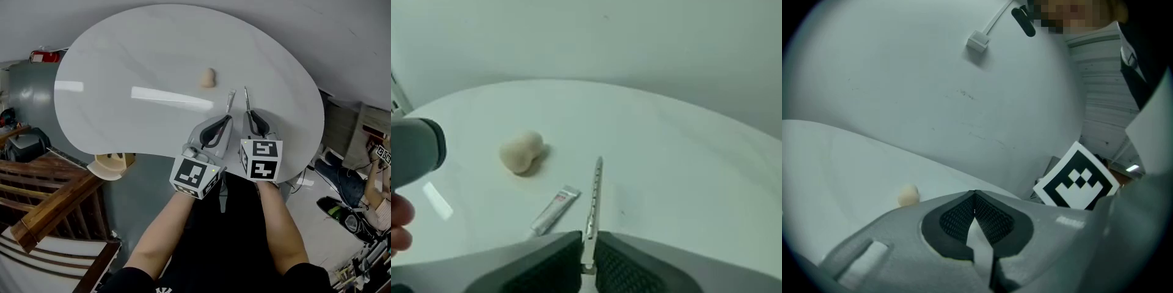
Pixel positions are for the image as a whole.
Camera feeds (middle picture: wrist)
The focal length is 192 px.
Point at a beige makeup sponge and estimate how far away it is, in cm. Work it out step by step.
Position in the image: (522, 153)
Edges: (506, 166), (539, 134)
Size in the image = sqrt((539 - 506)^2 + (166 - 134)^2) = 46 px
Actual size: about 5.4 cm
Distance from the camera = focal length * actual size / size in the image = 192 * 5.4 / 46 = 22.5 cm
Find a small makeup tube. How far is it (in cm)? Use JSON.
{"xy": [556, 210], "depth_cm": 18.2}
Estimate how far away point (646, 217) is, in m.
0.166
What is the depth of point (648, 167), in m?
0.208
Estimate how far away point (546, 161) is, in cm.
24.1
